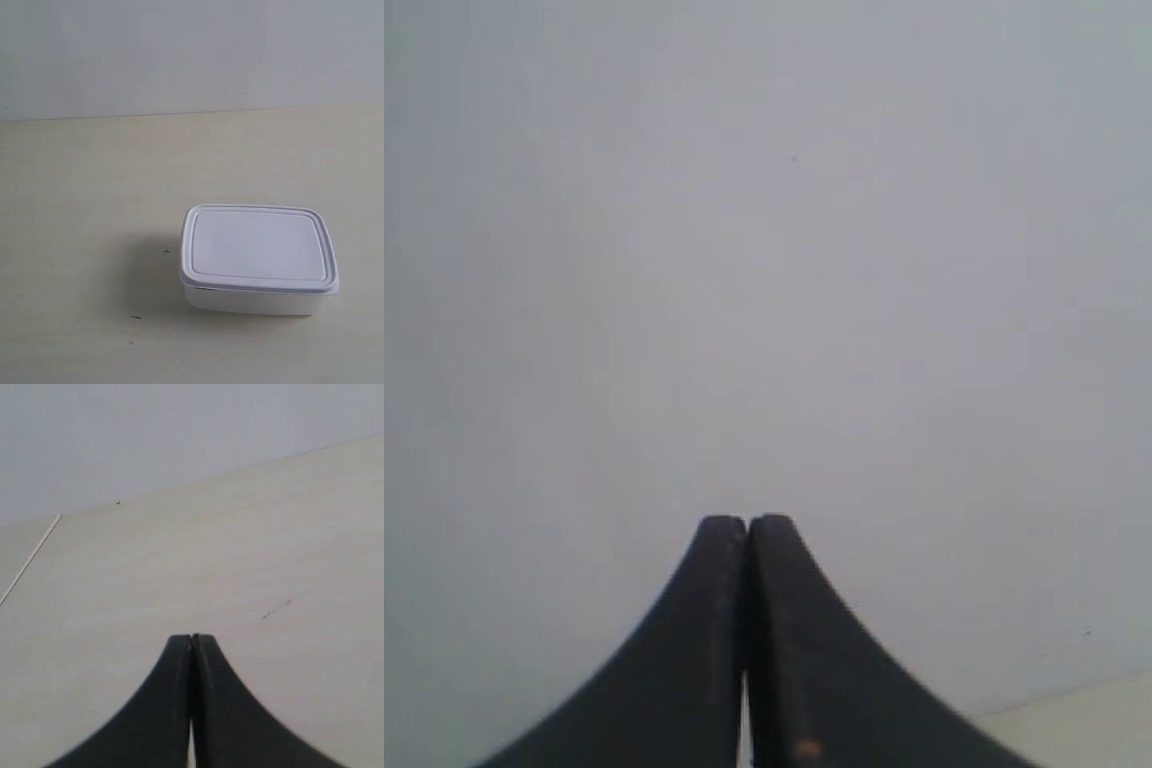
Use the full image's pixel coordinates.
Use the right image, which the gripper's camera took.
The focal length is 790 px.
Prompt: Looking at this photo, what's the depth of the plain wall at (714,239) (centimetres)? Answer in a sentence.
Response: I'd estimate 57.1cm.

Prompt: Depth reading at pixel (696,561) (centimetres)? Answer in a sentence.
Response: I'd say 9.9cm.

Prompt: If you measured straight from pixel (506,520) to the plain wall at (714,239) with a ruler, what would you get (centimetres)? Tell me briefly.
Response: 28.8cm

